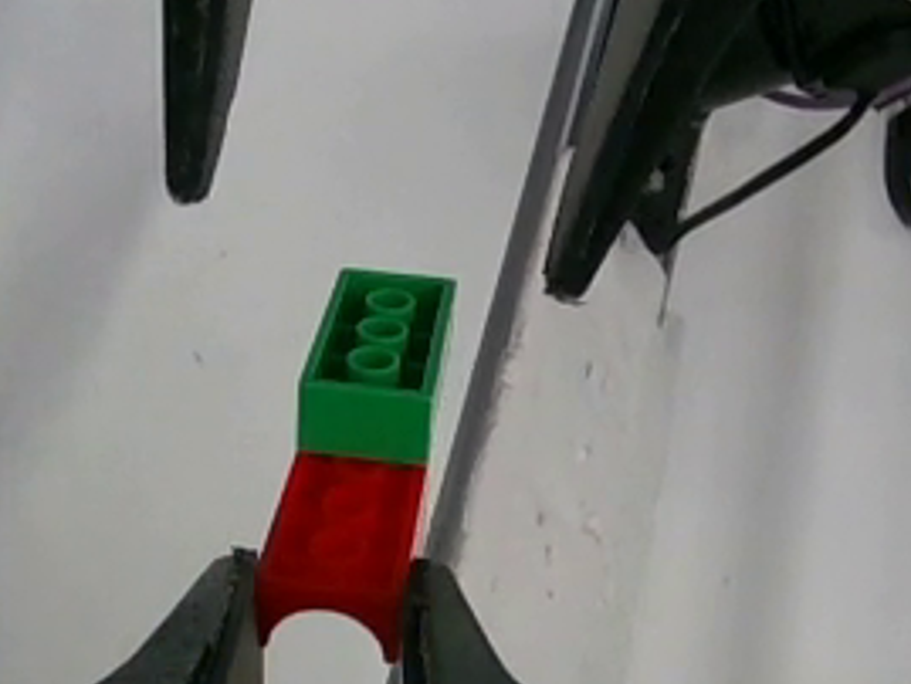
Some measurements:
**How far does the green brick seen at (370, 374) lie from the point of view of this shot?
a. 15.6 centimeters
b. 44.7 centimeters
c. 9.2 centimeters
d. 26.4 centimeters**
a

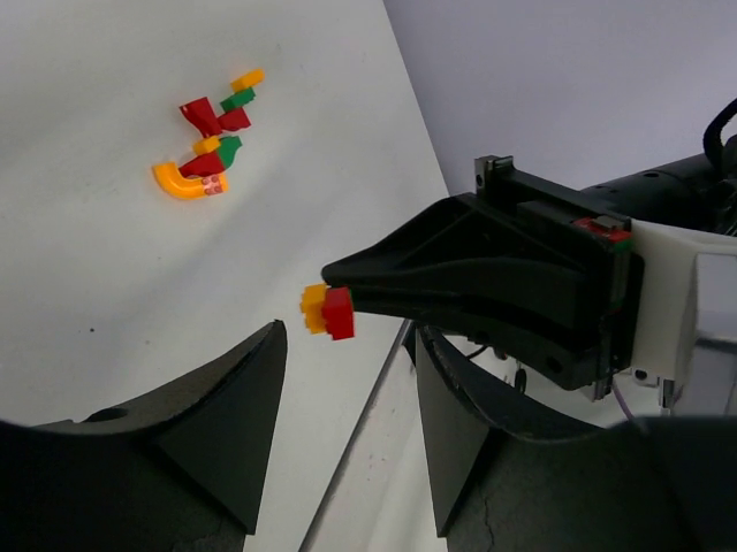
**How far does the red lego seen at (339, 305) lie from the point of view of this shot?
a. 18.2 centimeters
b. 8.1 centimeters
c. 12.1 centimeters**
a

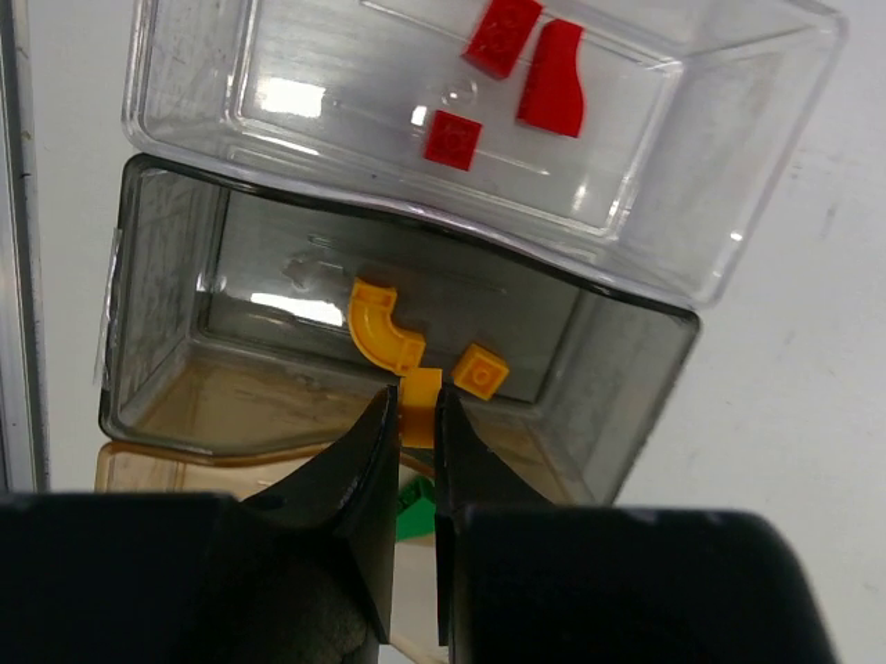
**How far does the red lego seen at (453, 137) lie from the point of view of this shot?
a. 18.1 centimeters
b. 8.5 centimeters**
a

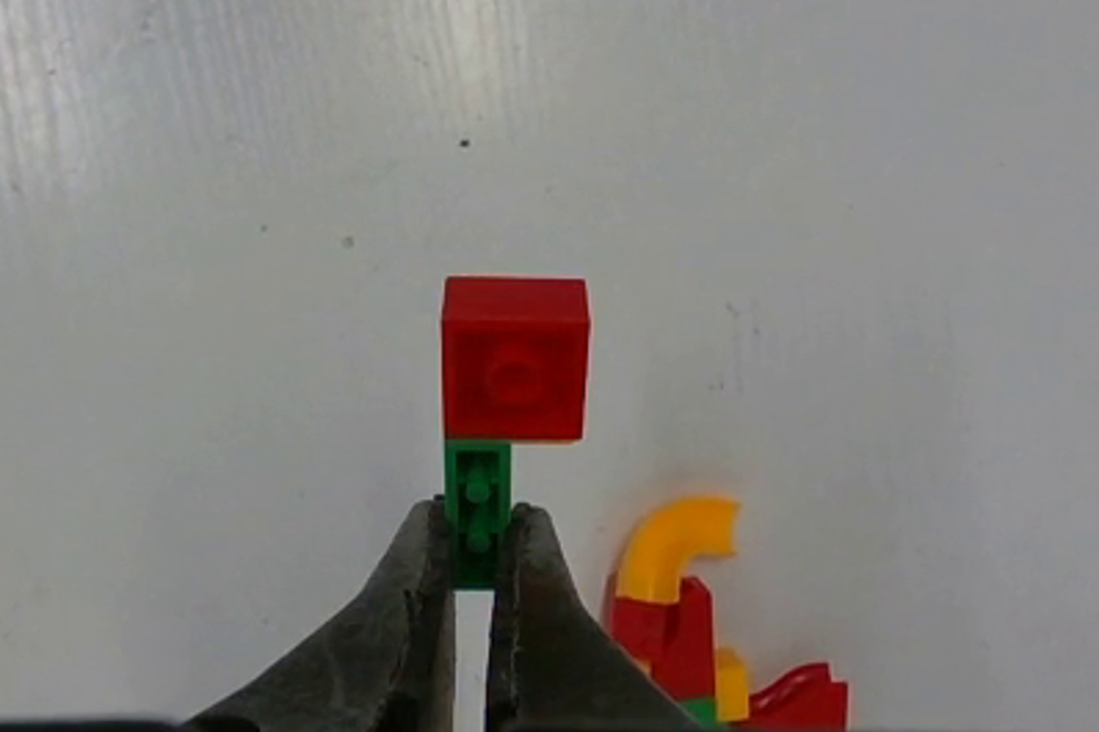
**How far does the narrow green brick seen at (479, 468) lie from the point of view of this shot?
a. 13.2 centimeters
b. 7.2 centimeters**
a

